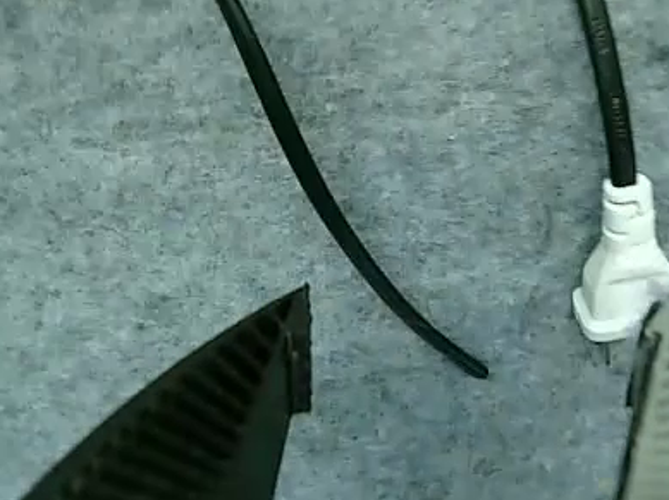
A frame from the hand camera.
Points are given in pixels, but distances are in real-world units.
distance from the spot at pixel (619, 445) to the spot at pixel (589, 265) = 6.1 cm
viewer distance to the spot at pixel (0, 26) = 16.4 cm
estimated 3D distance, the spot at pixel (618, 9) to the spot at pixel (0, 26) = 13.0 cm
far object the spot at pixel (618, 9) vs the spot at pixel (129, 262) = the spot at pixel (129, 262)
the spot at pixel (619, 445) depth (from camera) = 21.3 cm
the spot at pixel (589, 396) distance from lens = 20.6 cm
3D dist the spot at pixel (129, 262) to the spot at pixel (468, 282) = 8.3 cm
